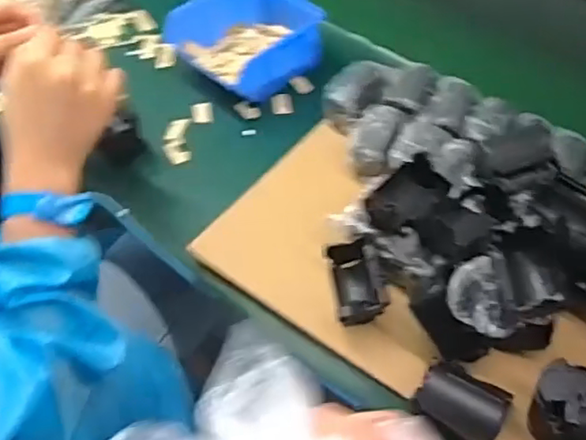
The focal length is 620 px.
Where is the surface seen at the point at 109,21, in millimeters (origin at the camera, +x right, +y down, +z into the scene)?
(-219, -237, 822)

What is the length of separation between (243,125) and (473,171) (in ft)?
0.855

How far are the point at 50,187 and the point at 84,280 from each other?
0.085 meters

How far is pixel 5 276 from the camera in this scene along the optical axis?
1.688 ft

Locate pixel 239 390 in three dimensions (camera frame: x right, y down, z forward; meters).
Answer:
(-0.017, 0.056, 0.202)

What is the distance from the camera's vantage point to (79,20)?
0.830 m

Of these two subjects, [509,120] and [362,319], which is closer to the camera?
[362,319]

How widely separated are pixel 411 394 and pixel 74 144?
34.9cm

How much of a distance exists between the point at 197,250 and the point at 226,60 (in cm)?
25.3

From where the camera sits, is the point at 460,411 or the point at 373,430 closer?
the point at 373,430

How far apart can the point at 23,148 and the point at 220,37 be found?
291 millimetres

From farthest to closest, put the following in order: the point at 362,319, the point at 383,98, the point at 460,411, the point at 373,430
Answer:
the point at 383,98 → the point at 362,319 → the point at 460,411 → the point at 373,430

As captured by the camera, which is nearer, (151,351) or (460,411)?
(460,411)

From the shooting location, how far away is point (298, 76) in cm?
72.8

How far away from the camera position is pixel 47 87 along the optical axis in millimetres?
545

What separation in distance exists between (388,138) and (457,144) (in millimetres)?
66

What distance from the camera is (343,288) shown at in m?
0.534

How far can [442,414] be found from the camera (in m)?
0.453

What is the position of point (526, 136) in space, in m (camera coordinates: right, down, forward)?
(0.201, -0.070, 0.523)

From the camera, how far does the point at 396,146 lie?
588mm

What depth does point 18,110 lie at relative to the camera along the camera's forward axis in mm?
555

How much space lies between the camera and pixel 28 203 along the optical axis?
21.33 inches

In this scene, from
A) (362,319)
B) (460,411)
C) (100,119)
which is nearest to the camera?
(460,411)
